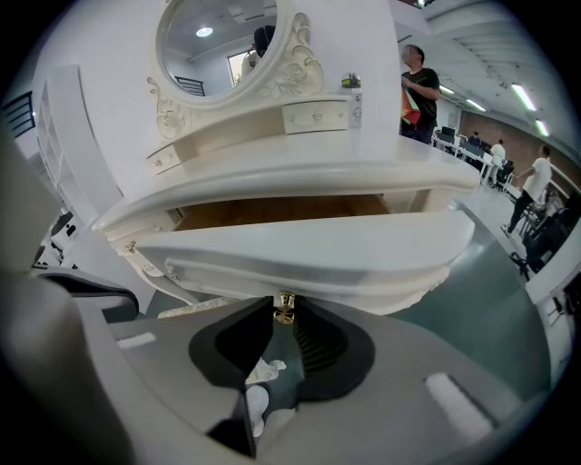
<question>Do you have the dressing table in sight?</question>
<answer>yep</answer>
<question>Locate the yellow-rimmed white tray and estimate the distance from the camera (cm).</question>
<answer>not in this picture</answer>
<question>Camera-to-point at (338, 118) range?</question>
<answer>~29.0cm</answer>
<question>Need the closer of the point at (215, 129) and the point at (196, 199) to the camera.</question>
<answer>the point at (196, 199)</answer>
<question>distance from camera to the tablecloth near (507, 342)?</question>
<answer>can't see any tablecloth</answer>
